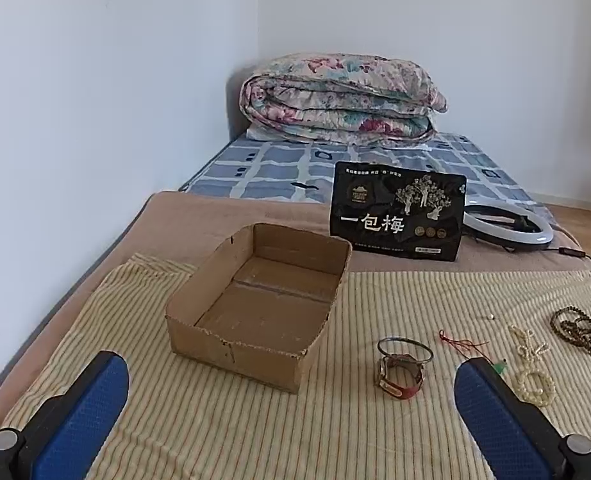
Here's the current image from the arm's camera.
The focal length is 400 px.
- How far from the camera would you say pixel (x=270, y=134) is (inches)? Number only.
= 55.5
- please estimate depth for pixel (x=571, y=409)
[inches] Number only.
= 14.2
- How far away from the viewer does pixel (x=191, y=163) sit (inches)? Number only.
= 42.3
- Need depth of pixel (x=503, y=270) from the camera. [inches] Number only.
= 25.6
